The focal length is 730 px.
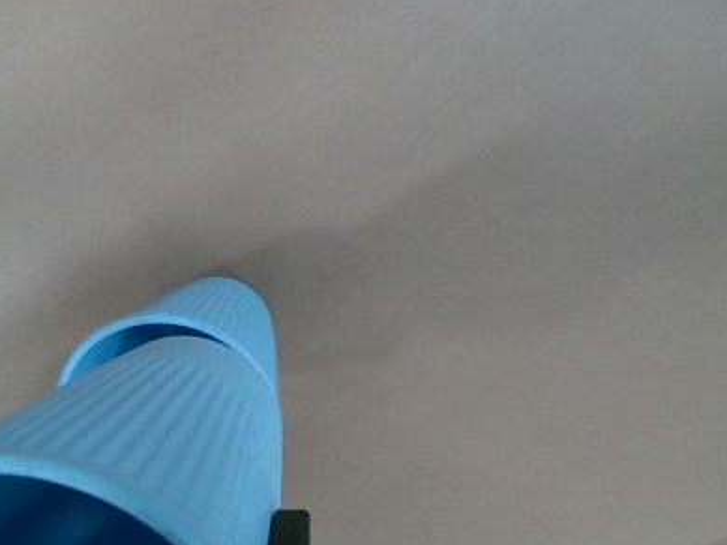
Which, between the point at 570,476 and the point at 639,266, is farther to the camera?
the point at 570,476

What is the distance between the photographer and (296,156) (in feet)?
1.111

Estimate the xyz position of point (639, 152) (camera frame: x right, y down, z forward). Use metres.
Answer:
(0.125, -0.054, 0.338)

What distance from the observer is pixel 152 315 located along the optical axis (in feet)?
0.767

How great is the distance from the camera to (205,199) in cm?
34.3

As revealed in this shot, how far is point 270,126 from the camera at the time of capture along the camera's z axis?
0.335m

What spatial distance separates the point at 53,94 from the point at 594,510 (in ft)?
1.116

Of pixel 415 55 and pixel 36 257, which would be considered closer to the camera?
pixel 415 55

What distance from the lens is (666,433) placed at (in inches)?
14.61

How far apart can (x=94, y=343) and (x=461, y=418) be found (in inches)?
7.58

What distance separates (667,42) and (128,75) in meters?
0.242

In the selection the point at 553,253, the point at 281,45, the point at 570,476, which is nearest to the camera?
the point at 281,45

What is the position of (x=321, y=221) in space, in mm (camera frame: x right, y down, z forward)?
(-20, -24, 346)

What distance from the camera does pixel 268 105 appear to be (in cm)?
33.3

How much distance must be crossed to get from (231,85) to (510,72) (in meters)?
0.126

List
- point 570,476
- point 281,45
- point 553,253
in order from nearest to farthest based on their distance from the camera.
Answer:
point 281,45
point 553,253
point 570,476

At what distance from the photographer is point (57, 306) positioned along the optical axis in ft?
1.166

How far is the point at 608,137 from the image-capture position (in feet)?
1.102

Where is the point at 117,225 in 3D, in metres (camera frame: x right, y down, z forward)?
(-0.120, -0.023, 0.346)

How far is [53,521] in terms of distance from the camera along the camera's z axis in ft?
0.592

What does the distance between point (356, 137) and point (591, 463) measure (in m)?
0.203

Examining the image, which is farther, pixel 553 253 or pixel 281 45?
pixel 553 253

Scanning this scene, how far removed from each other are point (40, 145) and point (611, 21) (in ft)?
0.875
